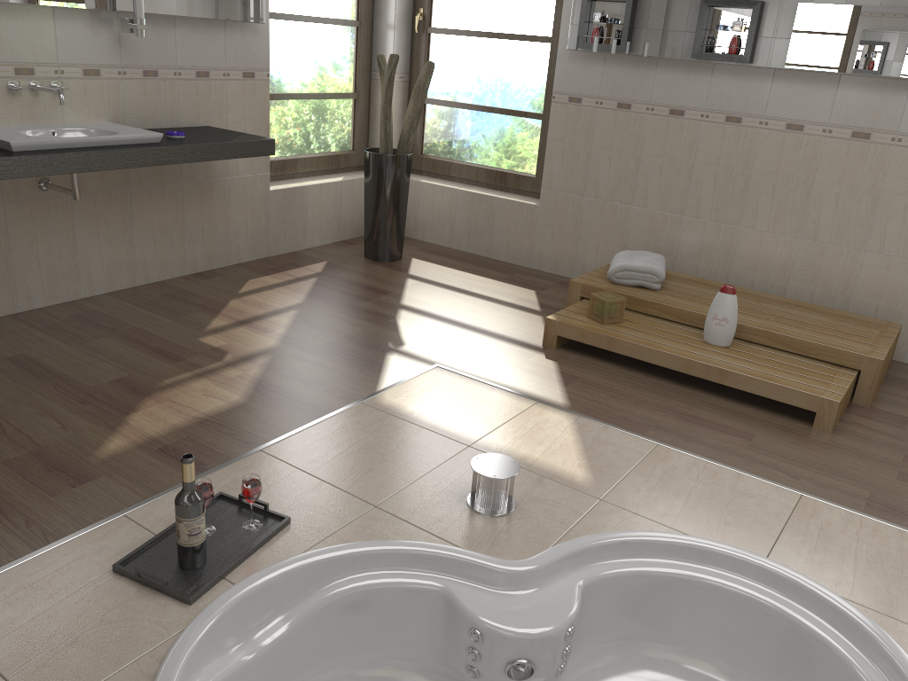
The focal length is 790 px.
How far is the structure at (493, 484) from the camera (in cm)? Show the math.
Opposite edges: (493, 453), (493, 516)
True size ~ 19.1 cm
Size in pixels = 516 - 453 = 63 px
Distance = focal length * true size / size in pixels = 790 * 19.1 / 63 = 239.5 cm
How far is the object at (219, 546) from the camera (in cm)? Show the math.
Opposite edges: (113, 569), (290, 518)
True size ~ 48.9 cm
Size in pixels = sqrt((290 - 113)**2 + (569 - 518)**2) = 184 px
Distance = focal length * true size / size in pixels = 790 * 48.9 / 184 = 210.0 cm
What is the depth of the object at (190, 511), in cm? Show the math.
Opposite edges: (187, 452), (192, 569)
True size ~ 29.2 cm
Size in pixels = sqrt((192 - 187)**2 + (569 - 452)**2) = 117 px
Distance = focal length * true size / size in pixels = 790 * 29.2 / 117 = 197.2 cm
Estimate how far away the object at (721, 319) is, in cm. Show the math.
Opposite edges: (728, 284), (716, 345)
True size ~ 27.4 cm
Size in pixels = sqrt((728 - 716)**2 + (345 - 284)**2) = 62 px
Distance = focal length * true size / size in pixels = 790 * 27.4 / 62 = 349.1 cm
